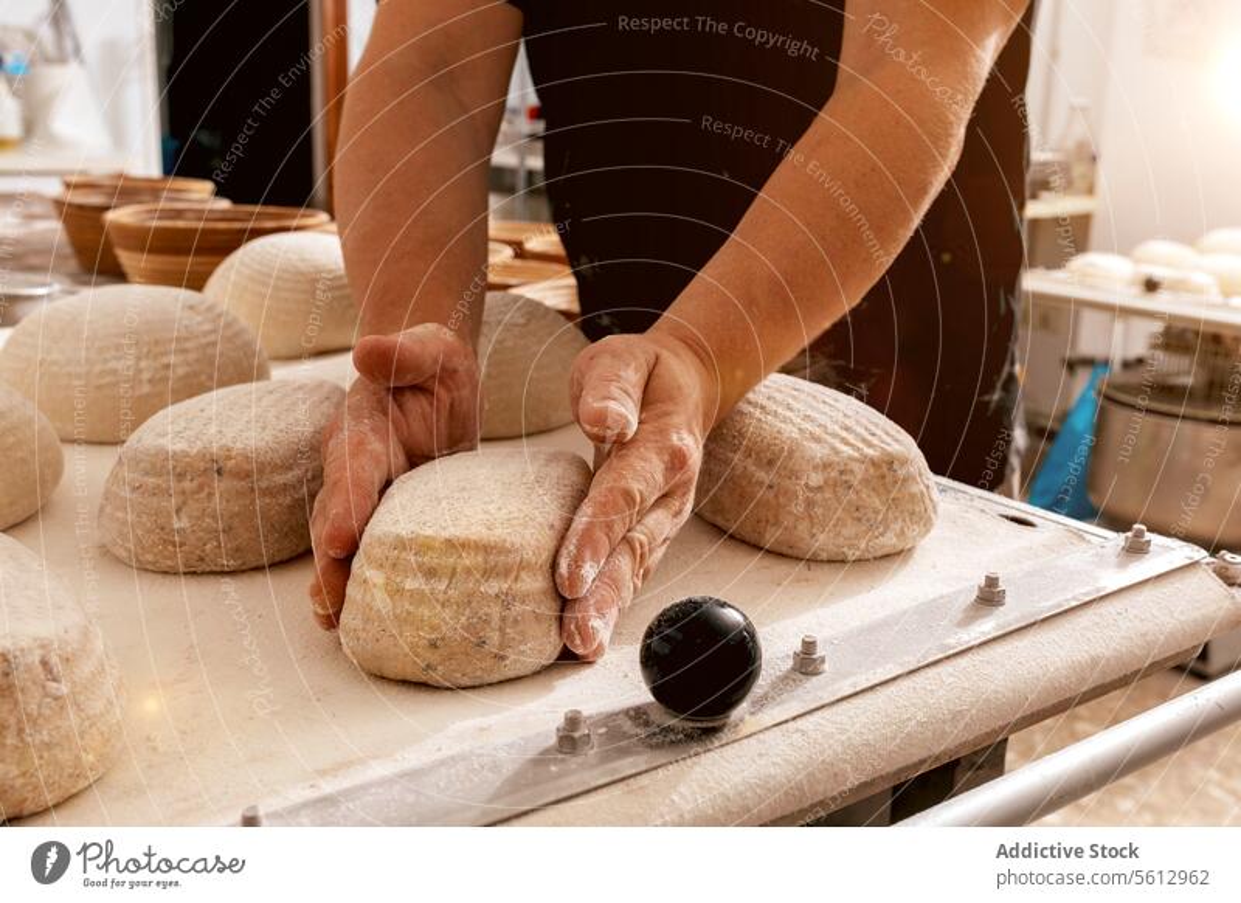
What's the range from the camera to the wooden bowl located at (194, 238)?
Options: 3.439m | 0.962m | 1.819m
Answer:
1.819m
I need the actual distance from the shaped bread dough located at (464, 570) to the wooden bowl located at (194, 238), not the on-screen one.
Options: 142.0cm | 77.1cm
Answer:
77.1cm
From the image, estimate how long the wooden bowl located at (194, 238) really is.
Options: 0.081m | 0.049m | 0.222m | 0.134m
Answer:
0.222m
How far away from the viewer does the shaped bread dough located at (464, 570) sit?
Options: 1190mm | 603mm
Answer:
1190mm
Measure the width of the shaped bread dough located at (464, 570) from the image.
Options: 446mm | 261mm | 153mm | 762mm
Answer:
153mm
